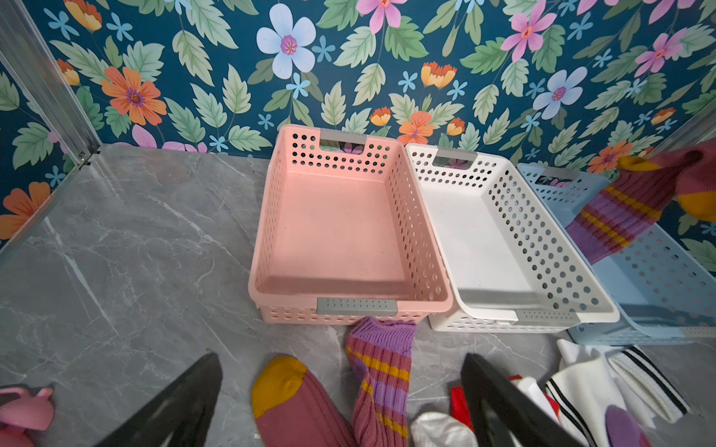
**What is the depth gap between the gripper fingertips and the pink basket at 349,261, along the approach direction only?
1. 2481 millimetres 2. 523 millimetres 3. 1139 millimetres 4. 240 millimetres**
4

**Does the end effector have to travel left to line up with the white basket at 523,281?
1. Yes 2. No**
2

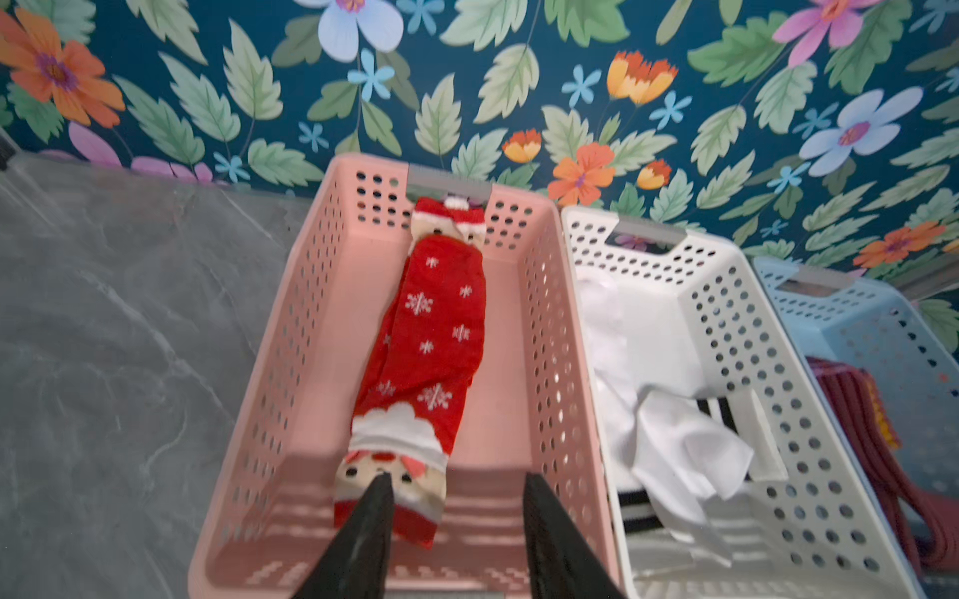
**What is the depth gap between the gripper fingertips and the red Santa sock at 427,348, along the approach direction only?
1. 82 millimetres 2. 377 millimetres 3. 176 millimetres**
3

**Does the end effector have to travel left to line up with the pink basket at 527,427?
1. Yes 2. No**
2

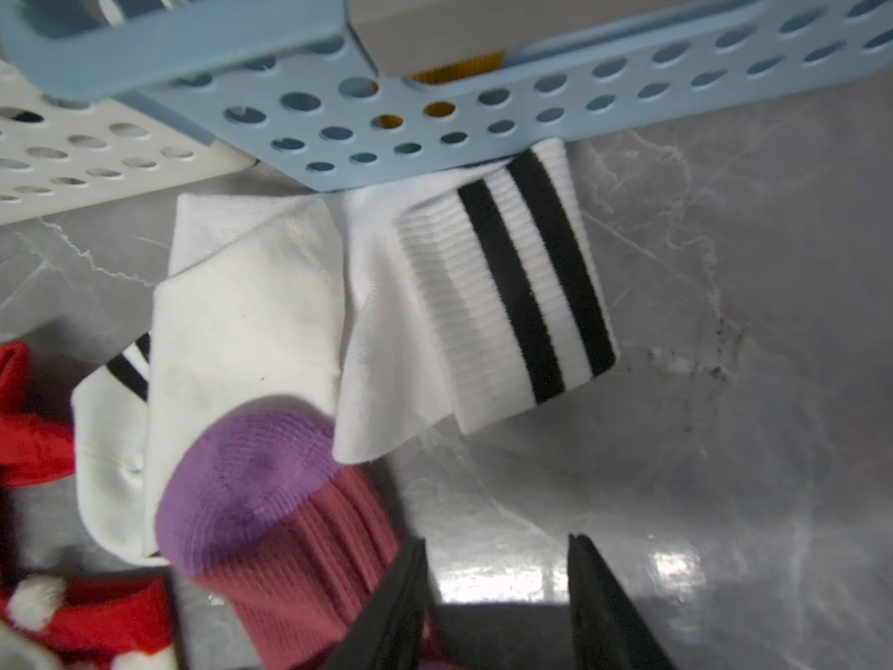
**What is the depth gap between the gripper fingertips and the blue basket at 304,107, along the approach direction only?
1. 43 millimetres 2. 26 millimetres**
1

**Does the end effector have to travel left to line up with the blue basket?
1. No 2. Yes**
2

